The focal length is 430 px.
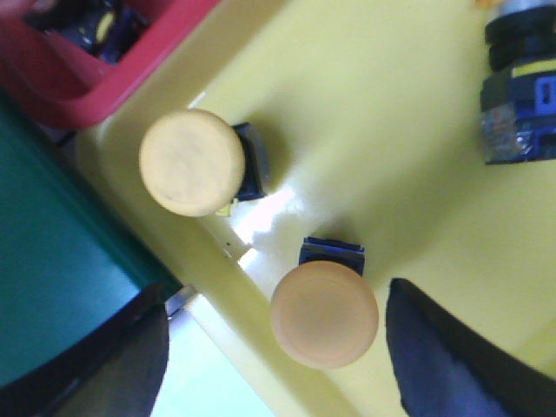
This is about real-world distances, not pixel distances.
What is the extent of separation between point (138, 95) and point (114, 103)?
0.012 m

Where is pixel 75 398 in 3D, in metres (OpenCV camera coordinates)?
(-0.030, 0.030, 0.065)

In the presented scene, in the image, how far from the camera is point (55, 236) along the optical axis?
0.170 meters

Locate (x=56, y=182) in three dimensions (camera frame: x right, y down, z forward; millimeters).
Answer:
(-87, -6, 172)

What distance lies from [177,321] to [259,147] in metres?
0.108

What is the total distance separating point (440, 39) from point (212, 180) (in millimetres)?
136

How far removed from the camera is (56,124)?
0.207 meters

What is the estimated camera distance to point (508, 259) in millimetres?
211

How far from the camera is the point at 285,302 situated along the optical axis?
15.0cm

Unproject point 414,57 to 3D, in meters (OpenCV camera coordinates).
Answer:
(0.068, -0.069, 0.211)

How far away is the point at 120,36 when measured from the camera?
0.666 ft

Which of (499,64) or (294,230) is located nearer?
(499,64)

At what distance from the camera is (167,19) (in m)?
0.195

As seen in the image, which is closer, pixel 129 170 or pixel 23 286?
pixel 23 286

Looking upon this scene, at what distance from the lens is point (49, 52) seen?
23.2cm

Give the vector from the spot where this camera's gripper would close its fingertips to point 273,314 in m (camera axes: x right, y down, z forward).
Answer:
(-0.004, 0.009, 0.035)

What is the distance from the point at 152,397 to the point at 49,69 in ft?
0.621

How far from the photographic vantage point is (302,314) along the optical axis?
14.8cm

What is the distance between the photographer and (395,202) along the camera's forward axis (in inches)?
8.54

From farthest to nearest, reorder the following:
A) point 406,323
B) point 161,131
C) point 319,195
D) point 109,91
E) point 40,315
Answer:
point 319,195 → point 109,91 → point 40,315 → point 161,131 → point 406,323

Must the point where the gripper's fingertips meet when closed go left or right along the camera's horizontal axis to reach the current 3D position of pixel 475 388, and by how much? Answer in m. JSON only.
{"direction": "right", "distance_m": 0.029}

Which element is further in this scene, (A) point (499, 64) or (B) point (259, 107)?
(B) point (259, 107)

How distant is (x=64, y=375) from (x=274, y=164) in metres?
0.163

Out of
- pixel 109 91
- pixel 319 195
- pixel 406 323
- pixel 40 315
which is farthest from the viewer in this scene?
pixel 319 195

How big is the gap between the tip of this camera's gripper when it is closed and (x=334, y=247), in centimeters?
8.4

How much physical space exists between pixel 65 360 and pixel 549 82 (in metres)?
0.187

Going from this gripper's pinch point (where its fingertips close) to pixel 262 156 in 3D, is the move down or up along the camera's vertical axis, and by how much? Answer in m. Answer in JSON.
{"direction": "up", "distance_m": 0.053}
